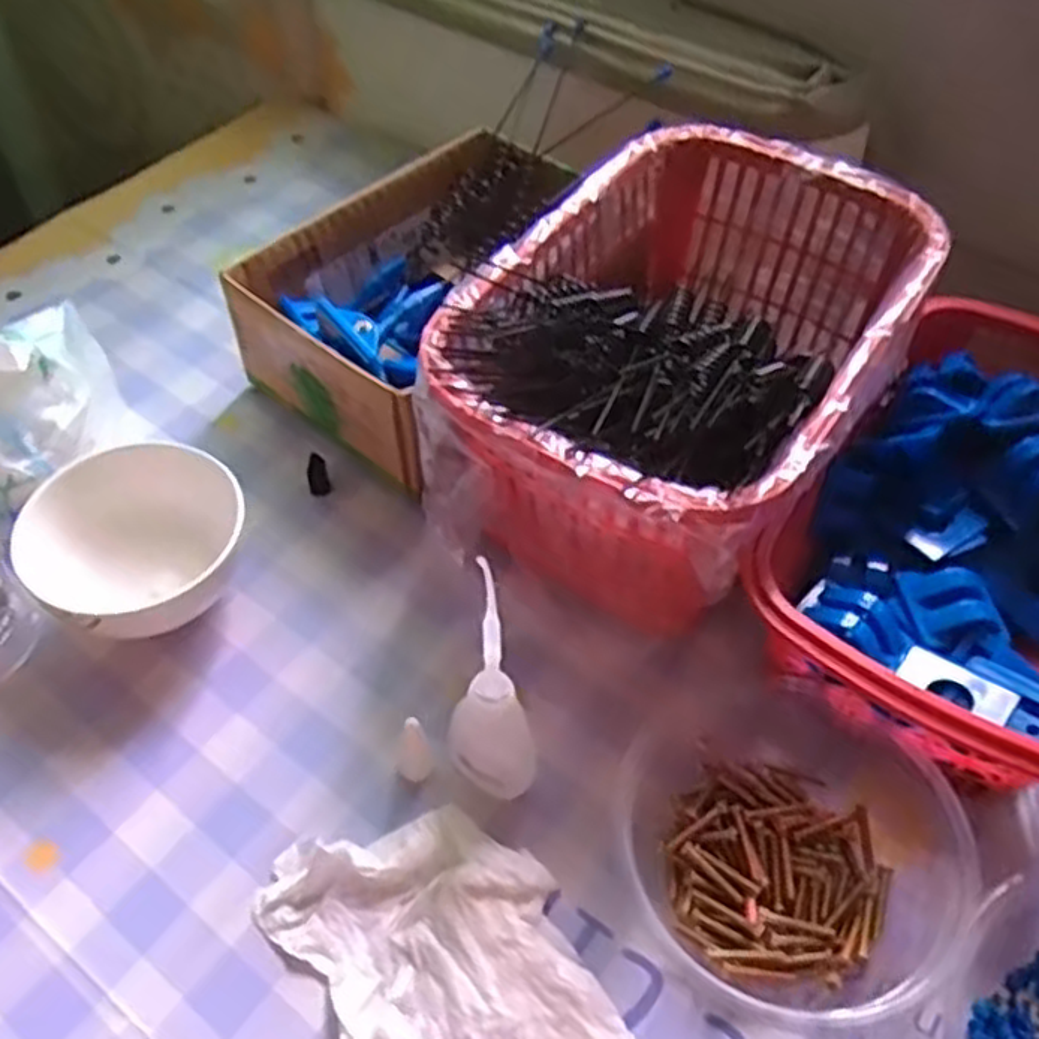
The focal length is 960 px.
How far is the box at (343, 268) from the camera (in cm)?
48.2
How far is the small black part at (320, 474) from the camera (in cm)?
45.5
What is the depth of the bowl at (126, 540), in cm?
40.1
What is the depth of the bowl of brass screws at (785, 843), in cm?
33.5
